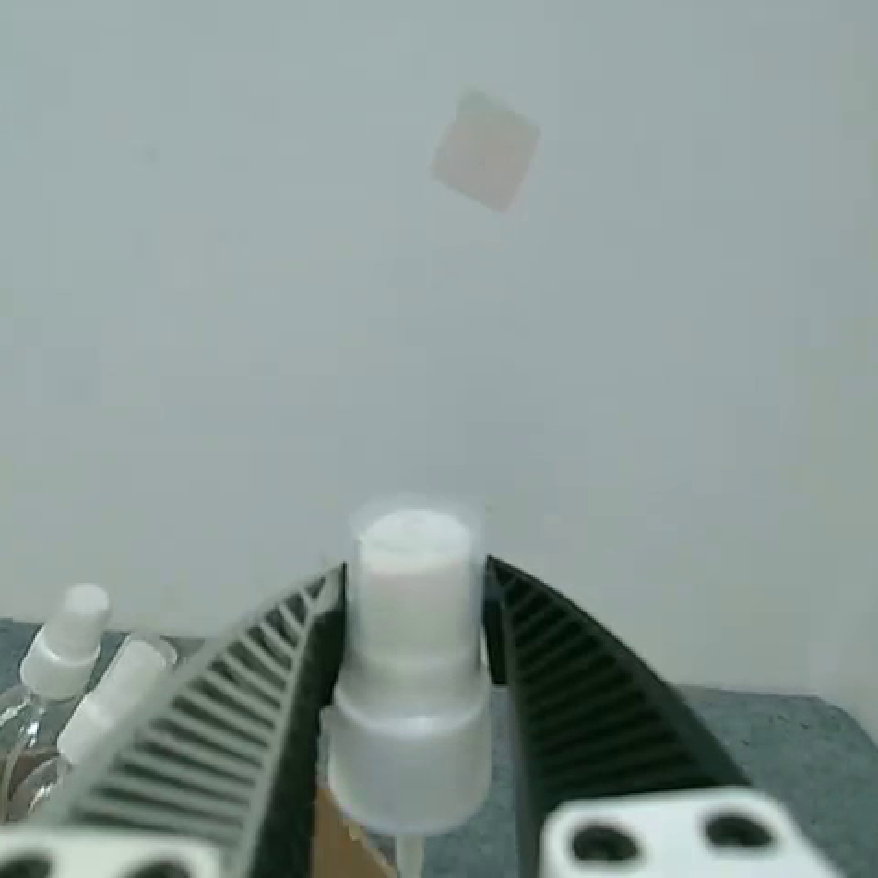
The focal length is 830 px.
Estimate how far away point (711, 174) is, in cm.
58.8
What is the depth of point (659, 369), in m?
0.635
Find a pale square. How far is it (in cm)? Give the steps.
Position in the image: (484, 152)
Endpoints: (465, 194), (507, 108)
Span in the image = √((507 − 465)² + (194 − 108)²) = 96 px
Actual span ≈ 5.8 cm
Distance = focal length × actual span ÷ span in the image = 830 × 5.8 ÷ 96 = 50.1 cm
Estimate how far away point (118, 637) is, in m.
0.536
